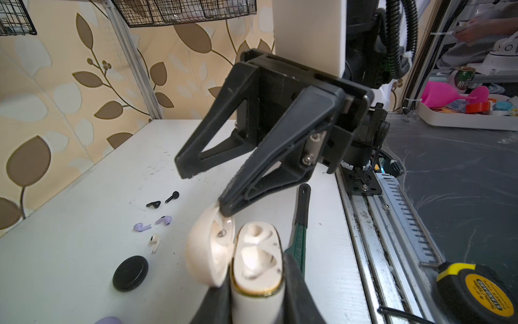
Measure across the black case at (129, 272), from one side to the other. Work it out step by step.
Real span: about 4.8 cm
Opposite edges: (120, 263), (140, 284)
Span in the image = sqrt((140 - 120)^2 + (284 - 263)^2) = 29 px
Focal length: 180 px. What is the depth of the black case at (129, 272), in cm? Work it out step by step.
Depth = focal length * real span / span in the image = 180 * 4.8 / 29 = 29.8 cm
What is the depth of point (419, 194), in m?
0.375
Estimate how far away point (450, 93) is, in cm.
60.6
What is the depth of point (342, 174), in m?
0.427
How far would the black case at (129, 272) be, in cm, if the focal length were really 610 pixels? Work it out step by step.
Depth = focal length * real span / span in the image = 610 * 4.8 / 29 = 101.0 cm
